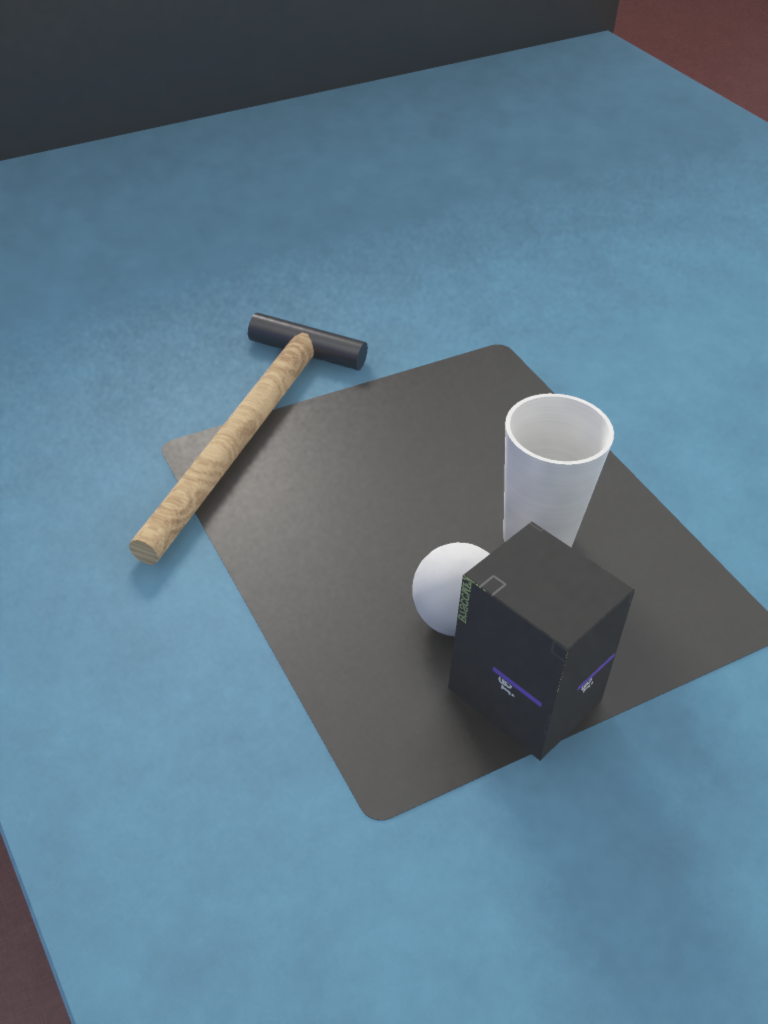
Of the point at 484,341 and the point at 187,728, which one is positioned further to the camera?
the point at 484,341

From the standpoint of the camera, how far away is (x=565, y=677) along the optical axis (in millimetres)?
661

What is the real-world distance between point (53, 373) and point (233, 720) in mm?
417

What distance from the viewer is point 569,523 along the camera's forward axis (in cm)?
81.1

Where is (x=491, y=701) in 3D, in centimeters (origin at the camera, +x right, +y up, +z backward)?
(7.1, -12.6, -72.5)

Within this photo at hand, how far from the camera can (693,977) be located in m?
0.624

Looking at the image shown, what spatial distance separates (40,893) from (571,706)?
0.343 m

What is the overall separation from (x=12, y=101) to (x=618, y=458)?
0.796 meters

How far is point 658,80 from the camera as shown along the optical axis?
148.2cm

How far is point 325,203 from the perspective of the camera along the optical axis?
1219 millimetres

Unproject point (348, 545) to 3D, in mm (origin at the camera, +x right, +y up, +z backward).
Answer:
(-28, -26, -851)

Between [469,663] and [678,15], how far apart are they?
12.580ft

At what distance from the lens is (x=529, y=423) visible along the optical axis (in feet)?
2.682

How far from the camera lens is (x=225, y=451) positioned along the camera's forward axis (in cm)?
89.0

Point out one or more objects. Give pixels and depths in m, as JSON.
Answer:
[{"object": "box", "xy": [536, 637], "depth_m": 0.652}]

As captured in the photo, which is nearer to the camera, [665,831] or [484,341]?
[665,831]

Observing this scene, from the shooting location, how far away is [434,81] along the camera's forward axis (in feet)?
4.770

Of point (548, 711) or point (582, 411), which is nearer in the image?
point (548, 711)
